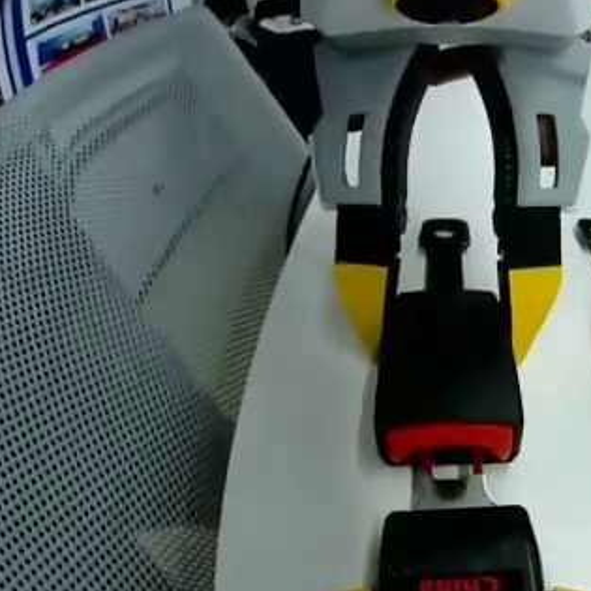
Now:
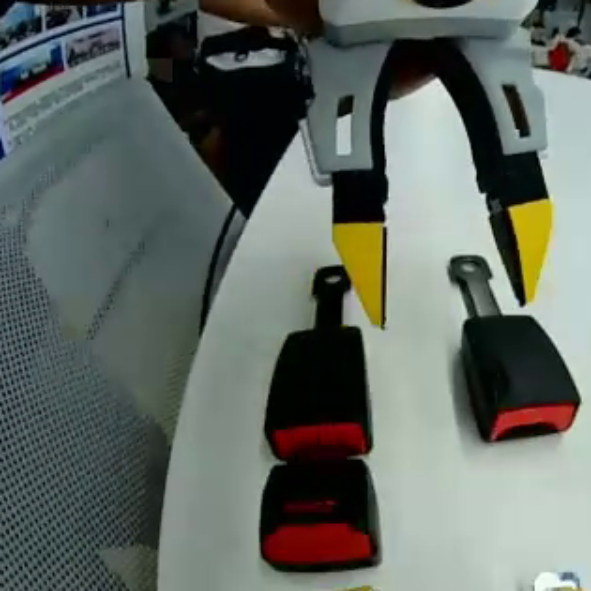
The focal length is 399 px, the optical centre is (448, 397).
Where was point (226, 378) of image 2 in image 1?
[311, 345]
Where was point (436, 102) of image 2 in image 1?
hidden
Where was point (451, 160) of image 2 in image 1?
hidden
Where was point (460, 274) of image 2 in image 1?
[590, 240]
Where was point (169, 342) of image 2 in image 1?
[234, 302]
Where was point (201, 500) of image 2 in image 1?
[278, 505]
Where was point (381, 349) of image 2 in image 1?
hidden
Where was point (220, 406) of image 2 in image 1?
[304, 381]
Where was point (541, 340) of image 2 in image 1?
out of view
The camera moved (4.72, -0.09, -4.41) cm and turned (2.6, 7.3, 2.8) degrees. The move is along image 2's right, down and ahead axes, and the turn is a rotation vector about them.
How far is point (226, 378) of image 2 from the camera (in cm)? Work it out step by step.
Same point in image 1: (311, 345)
Lens distortion: too large to triangulate
Depth ≈ 22.1 cm
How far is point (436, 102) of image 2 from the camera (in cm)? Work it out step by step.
Same point in image 1: hidden, so can't triangulate
Depth ≈ 60.1 cm
